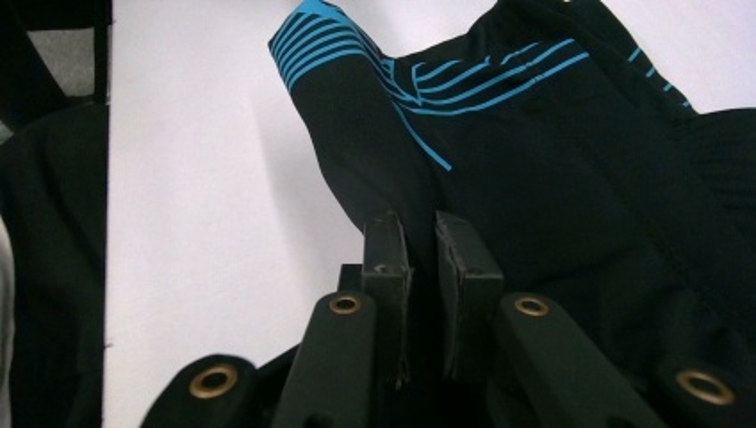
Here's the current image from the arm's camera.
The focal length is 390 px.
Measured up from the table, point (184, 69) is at 0.000m.
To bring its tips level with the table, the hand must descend 0.043m.
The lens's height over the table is 0.146m.
